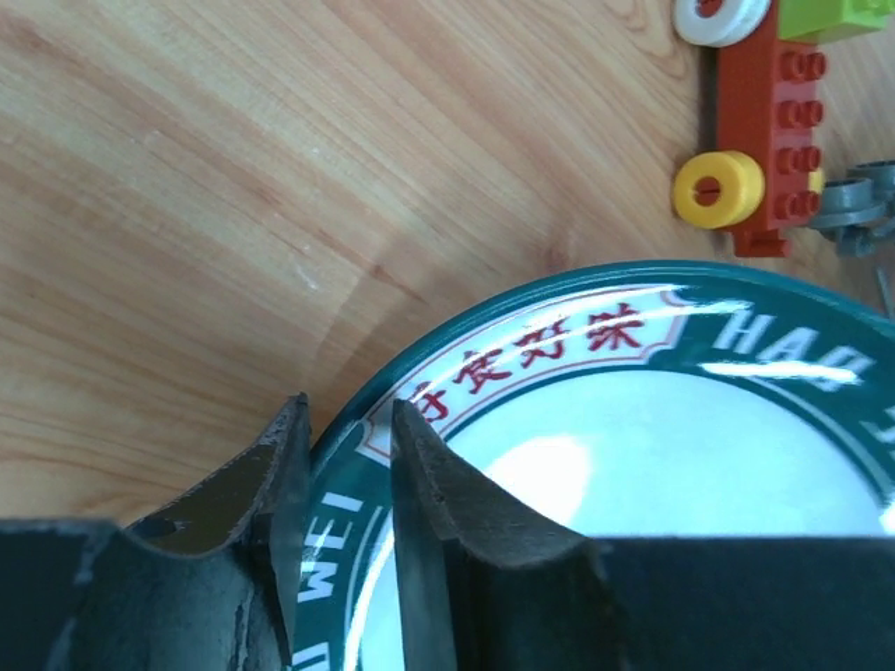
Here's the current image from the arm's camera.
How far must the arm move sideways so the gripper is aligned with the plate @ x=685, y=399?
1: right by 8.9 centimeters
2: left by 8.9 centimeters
1
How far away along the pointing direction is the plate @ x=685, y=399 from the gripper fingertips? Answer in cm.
0.9 centimeters
